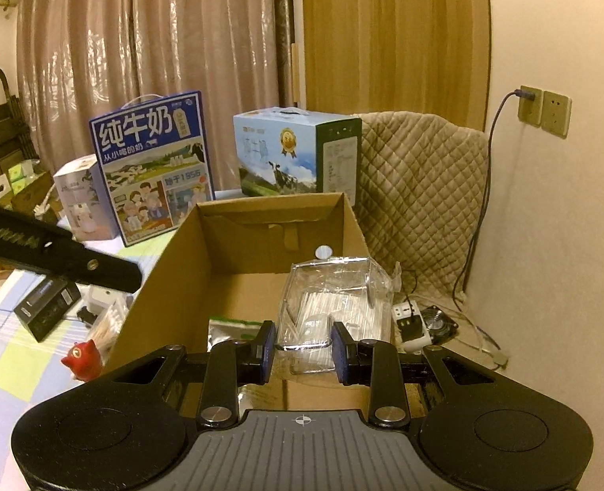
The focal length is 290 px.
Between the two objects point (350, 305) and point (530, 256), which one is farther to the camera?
point (530, 256)

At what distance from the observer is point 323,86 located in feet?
2.038

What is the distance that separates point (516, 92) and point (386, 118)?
32.4 cm

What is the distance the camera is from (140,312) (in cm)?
23.0

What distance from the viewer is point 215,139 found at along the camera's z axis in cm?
143.9

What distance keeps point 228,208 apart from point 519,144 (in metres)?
0.664

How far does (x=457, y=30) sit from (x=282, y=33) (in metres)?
0.920

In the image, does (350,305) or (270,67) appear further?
(270,67)

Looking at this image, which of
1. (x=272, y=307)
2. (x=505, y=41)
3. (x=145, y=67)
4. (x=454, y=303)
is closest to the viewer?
(x=272, y=307)

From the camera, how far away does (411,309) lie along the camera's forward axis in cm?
69.0

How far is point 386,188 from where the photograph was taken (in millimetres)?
685

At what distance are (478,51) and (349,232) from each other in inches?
26.09

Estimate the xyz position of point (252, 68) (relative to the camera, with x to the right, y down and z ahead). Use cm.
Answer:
(-24.1, -87.5, 126.7)

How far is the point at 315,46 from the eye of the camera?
567 mm

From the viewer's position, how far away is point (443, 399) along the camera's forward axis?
2.26 inches

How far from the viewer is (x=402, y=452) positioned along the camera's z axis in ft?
0.143

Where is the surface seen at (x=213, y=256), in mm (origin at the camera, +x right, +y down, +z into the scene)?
(-134, 17, 439)

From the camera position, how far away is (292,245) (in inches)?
16.89

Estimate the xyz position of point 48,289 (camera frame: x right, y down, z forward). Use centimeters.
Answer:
(-43.7, 6.9, 36.9)

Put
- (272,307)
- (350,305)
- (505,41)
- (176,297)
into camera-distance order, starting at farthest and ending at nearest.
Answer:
(505,41) → (272,307) → (176,297) → (350,305)

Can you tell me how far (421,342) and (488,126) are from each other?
602mm

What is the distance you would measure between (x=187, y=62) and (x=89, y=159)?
1036mm

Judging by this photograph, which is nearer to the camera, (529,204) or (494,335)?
(529,204)
